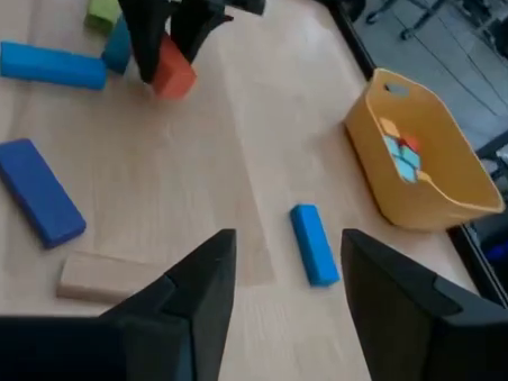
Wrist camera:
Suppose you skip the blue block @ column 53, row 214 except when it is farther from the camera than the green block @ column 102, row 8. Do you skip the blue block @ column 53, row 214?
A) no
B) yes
B

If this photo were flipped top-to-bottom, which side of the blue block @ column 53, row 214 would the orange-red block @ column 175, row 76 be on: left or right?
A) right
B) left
A

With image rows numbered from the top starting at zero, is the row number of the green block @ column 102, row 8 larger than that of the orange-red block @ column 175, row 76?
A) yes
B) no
B

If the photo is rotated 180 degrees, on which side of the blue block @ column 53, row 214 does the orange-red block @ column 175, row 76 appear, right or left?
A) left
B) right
A

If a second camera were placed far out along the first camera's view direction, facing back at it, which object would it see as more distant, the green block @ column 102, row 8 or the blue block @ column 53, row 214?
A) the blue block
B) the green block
A

